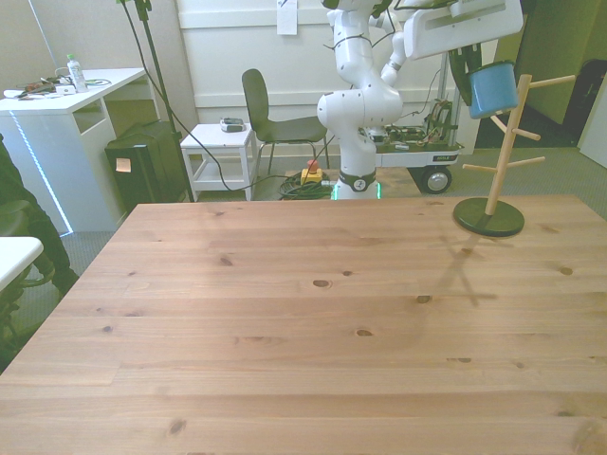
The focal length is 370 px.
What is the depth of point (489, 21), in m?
0.631
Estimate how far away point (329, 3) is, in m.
1.017
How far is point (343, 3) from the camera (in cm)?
102.3
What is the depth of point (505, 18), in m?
0.631
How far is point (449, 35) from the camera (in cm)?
63.3
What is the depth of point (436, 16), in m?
0.627
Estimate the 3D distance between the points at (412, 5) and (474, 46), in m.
0.131
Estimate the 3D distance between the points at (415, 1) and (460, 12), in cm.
8.2
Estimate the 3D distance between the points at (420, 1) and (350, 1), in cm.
48.6
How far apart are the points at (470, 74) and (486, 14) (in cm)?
9.4
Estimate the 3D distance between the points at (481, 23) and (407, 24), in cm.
12.3
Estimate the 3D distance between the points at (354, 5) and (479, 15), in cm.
50.7
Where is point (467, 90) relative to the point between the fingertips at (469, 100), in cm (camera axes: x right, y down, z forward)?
-1.2, -1.2, -1.6
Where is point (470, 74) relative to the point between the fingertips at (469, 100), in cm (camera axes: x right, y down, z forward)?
-0.8, -3.8, -2.1
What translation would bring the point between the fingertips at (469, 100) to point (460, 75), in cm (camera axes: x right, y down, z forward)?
-2.6, -3.6, -2.2
